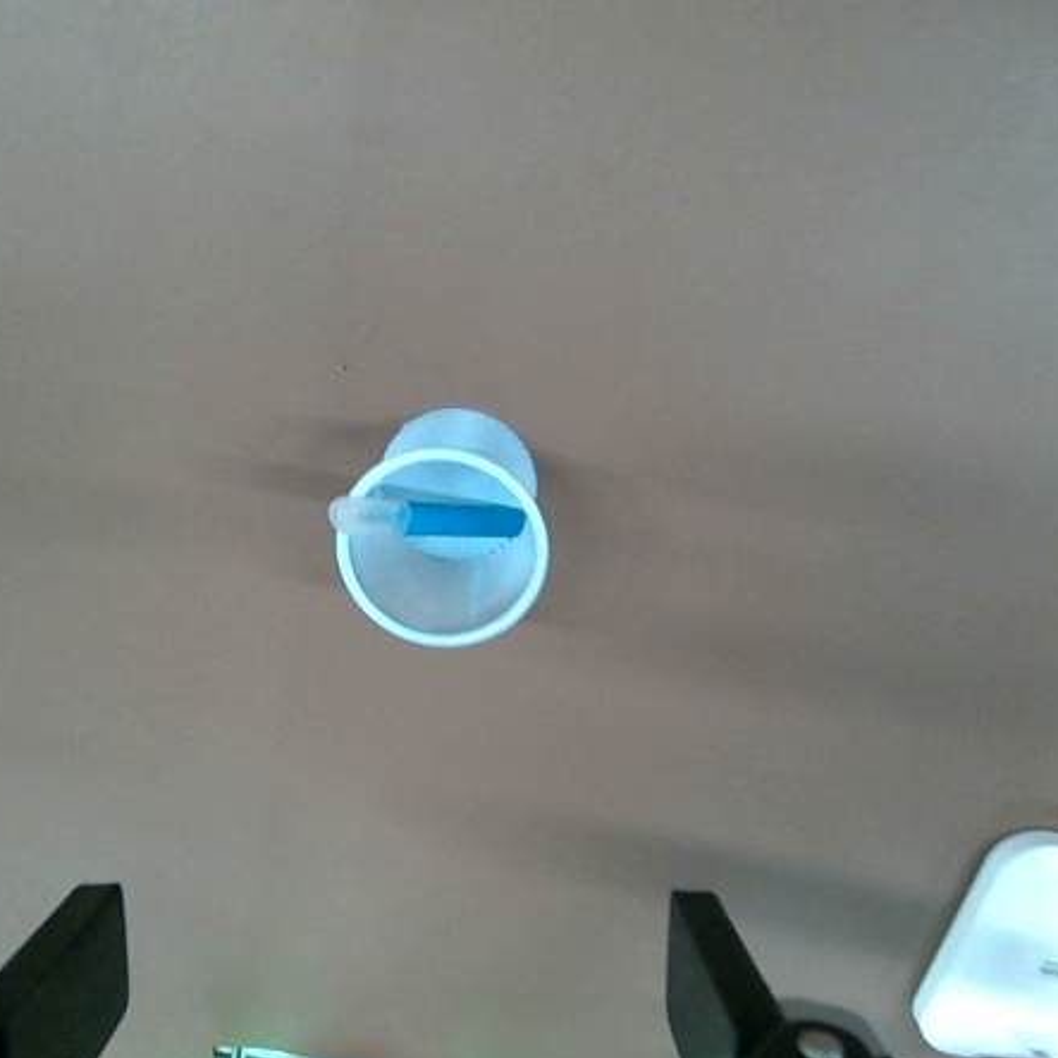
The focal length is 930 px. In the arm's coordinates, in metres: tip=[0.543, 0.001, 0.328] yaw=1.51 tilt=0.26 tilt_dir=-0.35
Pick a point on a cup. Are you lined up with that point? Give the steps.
Cup: at (445, 641)
Where the gripper would land: (488, 458)
Gap right in the image ≈ -0.015 m
Gap up in the image ≈ -0.061 m
Image right, in the arm's axes = (cos(yaw), sin(yaw)) = (cos(1.51), sin(1.51)) = (0.061, 0.998)
Image up, in the arm's axes = (-sin(yaw), cos(yaw)) = (-0.998, 0.061)
Move = gap right × image right + gap up × image up = -0.015 × (0.061, 0.998) + (-0.061) × (-0.998, 0.061) = (0.060, -0.019) m
New position = tip + move = (0.543, 0.001) + (0.060, -0.019) = (0.603, -0.018) m
Length of the move = √(0.060² + (-0.019)²) = 0.063 m
Lined up (within 0.02 m)? 0.063 ≥ 0.02, so no
